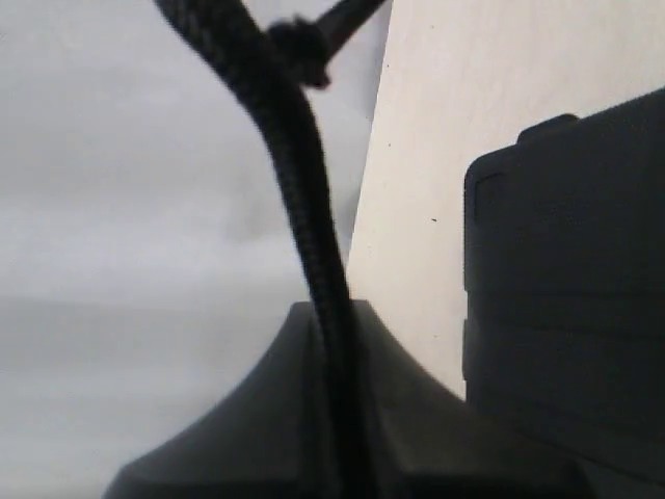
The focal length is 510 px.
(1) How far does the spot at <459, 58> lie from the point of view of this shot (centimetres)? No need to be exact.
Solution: 36cm from the camera.
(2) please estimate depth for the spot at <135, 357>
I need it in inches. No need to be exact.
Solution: Roughly 17in.
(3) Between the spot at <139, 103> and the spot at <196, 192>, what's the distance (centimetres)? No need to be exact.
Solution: Roughly 8cm in a straight line.
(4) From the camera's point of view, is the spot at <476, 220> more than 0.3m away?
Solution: no
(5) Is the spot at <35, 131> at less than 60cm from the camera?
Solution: yes
